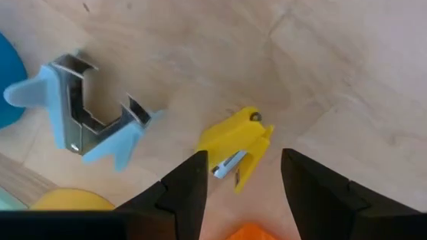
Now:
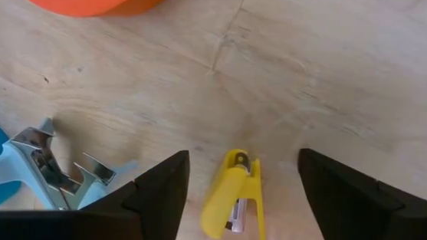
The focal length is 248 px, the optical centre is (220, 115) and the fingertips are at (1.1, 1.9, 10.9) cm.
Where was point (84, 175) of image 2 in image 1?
[122, 114]
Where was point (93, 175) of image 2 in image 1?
[133, 115]
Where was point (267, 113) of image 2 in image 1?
[301, 91]
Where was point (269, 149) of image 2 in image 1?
[292, 123]
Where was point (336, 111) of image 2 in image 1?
[363, 102]
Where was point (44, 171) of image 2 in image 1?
[72, 102]
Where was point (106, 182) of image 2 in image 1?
[144, 124]
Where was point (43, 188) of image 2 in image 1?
[63, 119]
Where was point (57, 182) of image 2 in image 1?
[81, 115]
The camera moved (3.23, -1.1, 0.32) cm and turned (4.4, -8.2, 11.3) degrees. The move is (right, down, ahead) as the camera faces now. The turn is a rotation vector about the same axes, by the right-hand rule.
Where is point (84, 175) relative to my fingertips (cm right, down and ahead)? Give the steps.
Same point in image 1: (122, 114)
Lens distortion: small
With the camera's turn undone = (122, 114) rotated by (-4.4, 8.2, -11.3) degrees = (164, 148)
Shift in x = 164 − 84 = 80 px
Pixels from centre = 164 − 220 = -56 px
Depth = (focal length × move right − pixels from centre × move ahead) ÷ shift = (248 × 3.23 − (-56) × 0.32) ÷ 80 = (801.04 − (-17.92)) ÷ 80 = 818.96 ÷ 80 = 10.2 cm
Right of the camera = (x − centre x) × depth ÷ focal length = (84 − 220) × 10.2 ÷ 248 = -5.6 cm
Down from the camera = (y − centre y) × depth ÷ focal length = (175 − 115) × 10.2 ÷ 248 = 2.5 cm
From the fingertips = (right, down, depth) − fingertips = (-5.6, 2.5, 10.2) − (1.1, 1.9, 10.9) = (-6.7, 0.6, -0.7) cm
Is that point where the fingertips would close? no
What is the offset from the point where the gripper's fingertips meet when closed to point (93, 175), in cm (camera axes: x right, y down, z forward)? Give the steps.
Same point in image 1: (133, 115)
Lens distortion: small
With the camera's turn undone = (133, 115) rotated by (-4.4, 8.2, -11.3) degrees = (174, 147)
Shift in x = 174 − 93 = 81 px
Pixels from centre = 174 − 220 = -46 px
Depth = (focal length × move right − pixels from centre × move ahead) ÷ shift = (248 × 3.23 − (-46) × 0.32) ÷ 81 = (801.04 − (-14.72)) ÷ 81 = 815.76 ÷ 81 = 10.1 cm
Right of the camera = (x − centre x) × depth ÷ focal length = (93 − 220) × 10.1 ÷ 248 = -5.2 cm
Down from the camera = (y − centre y) × depth ÷ focal length = (175 − 115) × 10.1 ÷ 248 = 2.4 cm
From the fingertips = (right, down, depth) − fingertips = (-5.2, 2.4, 10.1) − (1.1, 1.9, 10.9) = (-6.3, 0.5, -0.8) cm
Is that point where the fingertips would close? no
